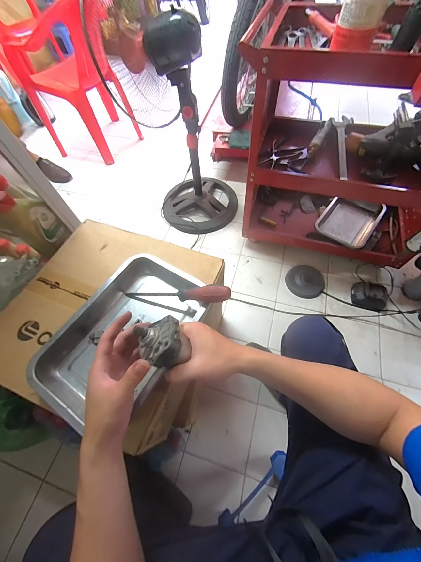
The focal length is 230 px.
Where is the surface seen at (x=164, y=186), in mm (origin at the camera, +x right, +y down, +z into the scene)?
(-266, -552, 1344)

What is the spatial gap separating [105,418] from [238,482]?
0.635 m

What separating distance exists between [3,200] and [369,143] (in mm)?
1052

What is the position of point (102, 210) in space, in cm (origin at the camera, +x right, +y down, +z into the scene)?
(-59.0, -38.7, 125.8)

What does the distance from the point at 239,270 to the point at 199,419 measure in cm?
60.1

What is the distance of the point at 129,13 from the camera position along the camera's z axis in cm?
184.9

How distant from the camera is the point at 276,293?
0.982 meters

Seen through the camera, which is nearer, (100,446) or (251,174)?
(100,446)

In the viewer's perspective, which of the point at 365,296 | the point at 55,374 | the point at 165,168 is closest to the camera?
the point at 55,374

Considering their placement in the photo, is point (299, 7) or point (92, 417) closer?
point (92, 417)

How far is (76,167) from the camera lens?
4.687 ft

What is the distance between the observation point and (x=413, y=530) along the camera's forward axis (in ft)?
1.116

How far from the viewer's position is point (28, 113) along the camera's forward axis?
1569mm

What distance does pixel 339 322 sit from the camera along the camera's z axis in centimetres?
91.0

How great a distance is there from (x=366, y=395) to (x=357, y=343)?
25.78 inches

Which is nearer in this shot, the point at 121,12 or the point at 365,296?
the point at 365,296

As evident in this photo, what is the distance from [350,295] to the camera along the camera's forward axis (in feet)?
3.090

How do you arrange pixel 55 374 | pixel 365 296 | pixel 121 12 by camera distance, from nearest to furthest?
pixel 55 374 < pixel 365 296 < pixel 121 12

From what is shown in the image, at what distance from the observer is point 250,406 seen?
2.557 feet

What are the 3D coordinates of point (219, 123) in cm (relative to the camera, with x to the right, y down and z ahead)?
(4.8, -88.4, 128.8)

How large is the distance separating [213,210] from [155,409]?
98.2cm

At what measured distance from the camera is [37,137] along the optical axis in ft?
5.050

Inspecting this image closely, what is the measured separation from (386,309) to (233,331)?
61.0 centimetres
